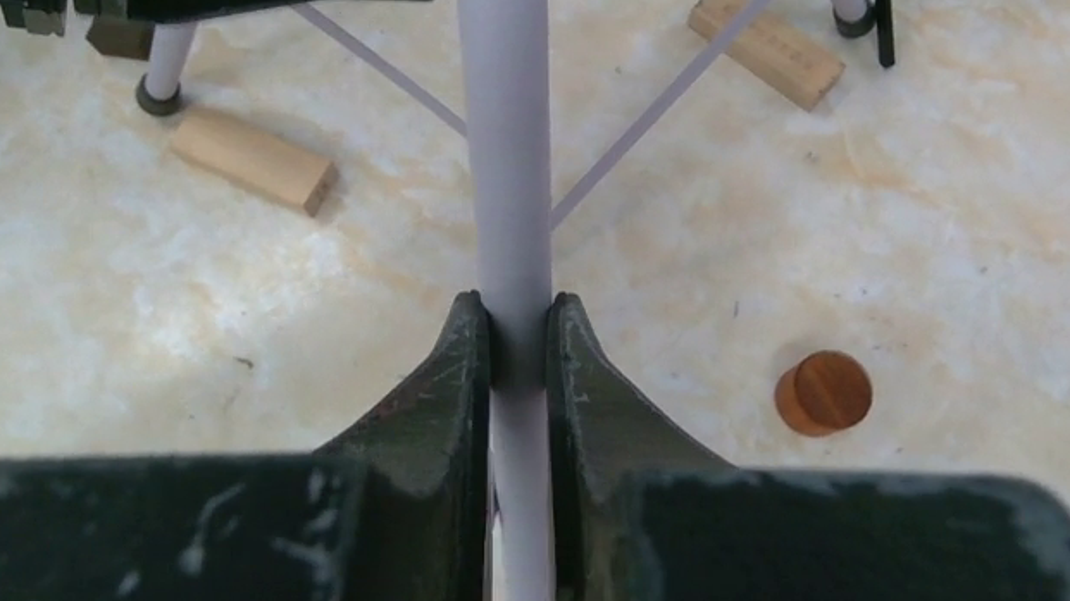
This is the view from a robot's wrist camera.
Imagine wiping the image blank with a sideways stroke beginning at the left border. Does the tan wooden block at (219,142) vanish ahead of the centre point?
yes

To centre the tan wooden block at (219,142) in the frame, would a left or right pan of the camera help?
left

